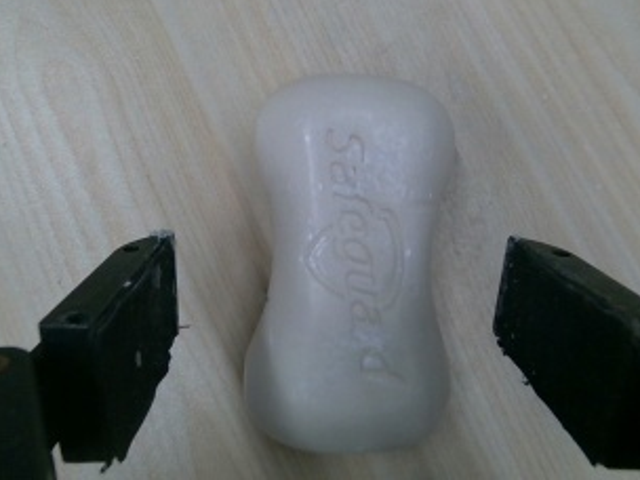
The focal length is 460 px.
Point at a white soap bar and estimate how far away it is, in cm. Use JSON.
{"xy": [346, 365], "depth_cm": 10.3}
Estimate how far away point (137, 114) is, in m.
0.134
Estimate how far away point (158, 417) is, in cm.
12.9
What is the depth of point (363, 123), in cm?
10.7
